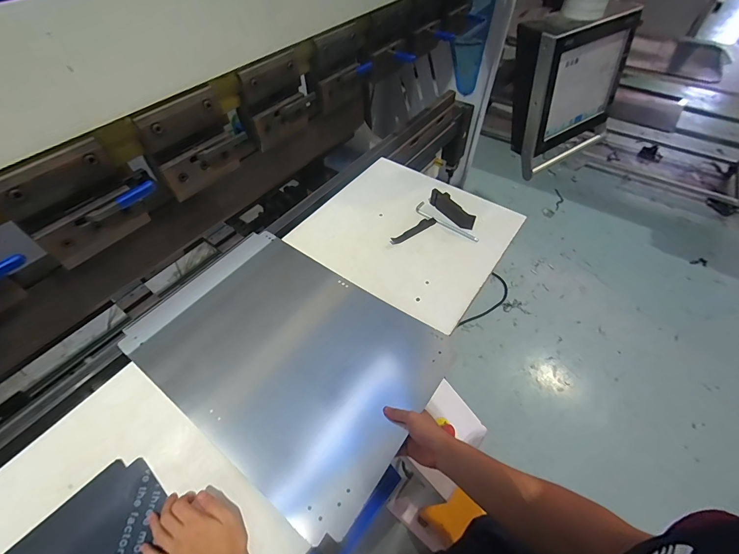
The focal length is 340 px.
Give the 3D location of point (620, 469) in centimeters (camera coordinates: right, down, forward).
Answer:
(99.6, 76.5, 135.3)

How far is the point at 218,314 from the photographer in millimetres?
851

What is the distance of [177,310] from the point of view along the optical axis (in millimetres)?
789

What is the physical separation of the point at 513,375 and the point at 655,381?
63.4 centimetres

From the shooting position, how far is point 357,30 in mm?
815

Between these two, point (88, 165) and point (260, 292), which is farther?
point (260, 292)

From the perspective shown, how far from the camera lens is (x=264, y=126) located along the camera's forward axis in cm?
72.1

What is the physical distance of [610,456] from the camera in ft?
4.543

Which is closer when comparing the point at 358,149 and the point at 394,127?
the point at 358,149

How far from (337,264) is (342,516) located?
51.2 centimetres

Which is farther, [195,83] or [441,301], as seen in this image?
[441,301]

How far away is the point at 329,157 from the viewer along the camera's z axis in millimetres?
1563

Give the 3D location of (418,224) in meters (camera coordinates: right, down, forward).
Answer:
(0.131, -0.140, 0.915)

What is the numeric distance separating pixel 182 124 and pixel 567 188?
252.4cm

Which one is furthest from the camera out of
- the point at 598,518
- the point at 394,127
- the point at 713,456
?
the point at 394,127

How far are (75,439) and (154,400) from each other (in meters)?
0.131

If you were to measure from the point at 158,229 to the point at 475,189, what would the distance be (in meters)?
2.263

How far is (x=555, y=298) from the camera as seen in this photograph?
1.870m

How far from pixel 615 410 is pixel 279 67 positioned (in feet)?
5.985

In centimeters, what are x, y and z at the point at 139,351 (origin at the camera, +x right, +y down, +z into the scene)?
(-48.4, 15.7, 71.6)

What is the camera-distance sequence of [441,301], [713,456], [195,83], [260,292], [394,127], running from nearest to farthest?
1. [195,83]
2. [441,301]
3. [260,292]
4. [713,456]
5. [394,127]

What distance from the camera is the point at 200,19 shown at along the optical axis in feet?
1.837

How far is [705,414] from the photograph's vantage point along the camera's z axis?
1.466 metres
